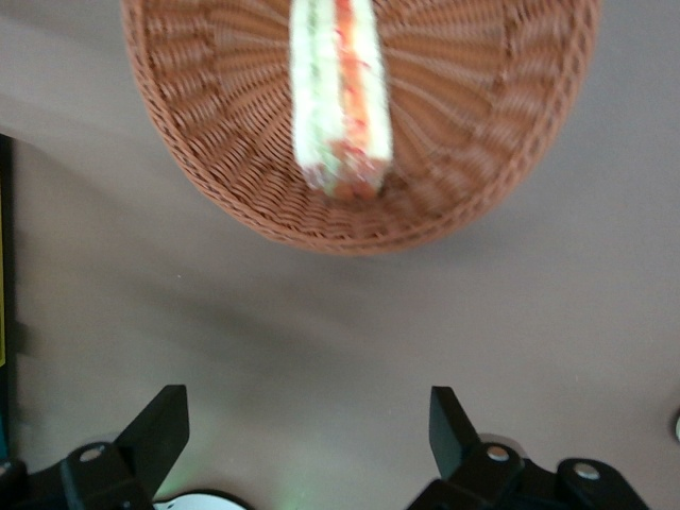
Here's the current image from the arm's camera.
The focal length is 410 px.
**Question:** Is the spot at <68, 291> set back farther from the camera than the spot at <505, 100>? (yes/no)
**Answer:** Yes

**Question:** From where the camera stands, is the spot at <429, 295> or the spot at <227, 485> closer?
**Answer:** The spot at <429, 295>

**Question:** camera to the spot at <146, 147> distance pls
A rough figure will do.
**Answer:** 0.36 metres

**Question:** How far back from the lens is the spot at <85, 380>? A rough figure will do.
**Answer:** 0.47 metres

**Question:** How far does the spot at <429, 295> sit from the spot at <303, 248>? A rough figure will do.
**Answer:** 0.13 metres

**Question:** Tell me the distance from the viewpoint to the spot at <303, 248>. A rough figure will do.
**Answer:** 0.31 metres

